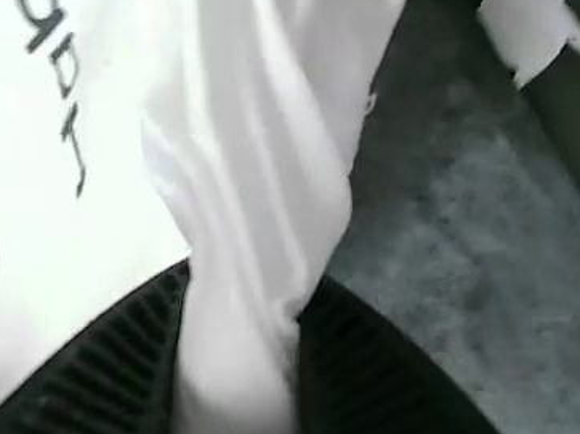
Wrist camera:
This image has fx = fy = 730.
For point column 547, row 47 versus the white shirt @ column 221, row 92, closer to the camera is the white shirt @ column 221, row 92.
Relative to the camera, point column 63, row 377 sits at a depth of 10.0 centimeters.
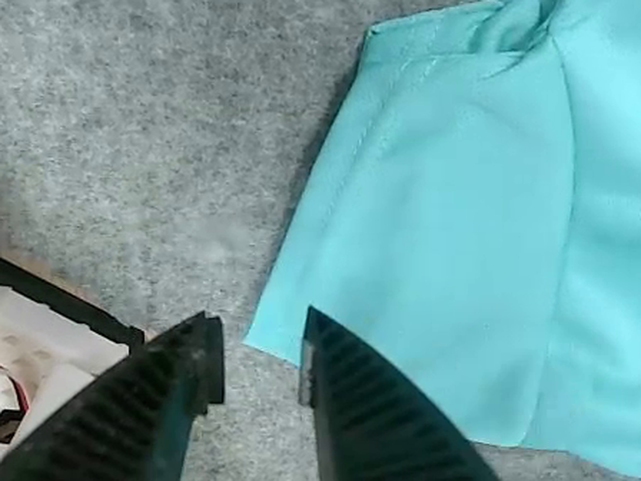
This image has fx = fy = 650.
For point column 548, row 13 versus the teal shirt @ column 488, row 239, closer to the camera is point column 548, row 13.
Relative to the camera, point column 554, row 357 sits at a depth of 23.4 centimeters.
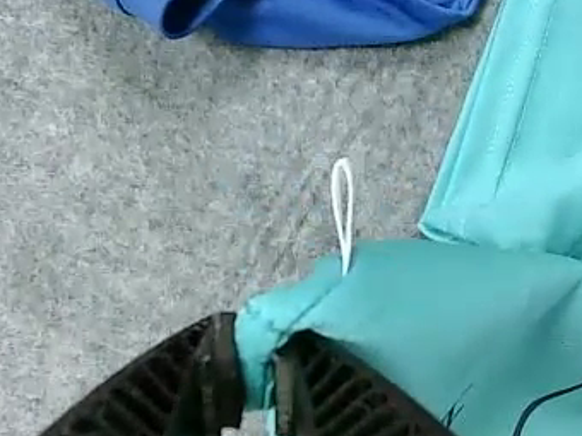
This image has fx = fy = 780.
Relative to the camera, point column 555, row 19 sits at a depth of 25.4 centimeters.
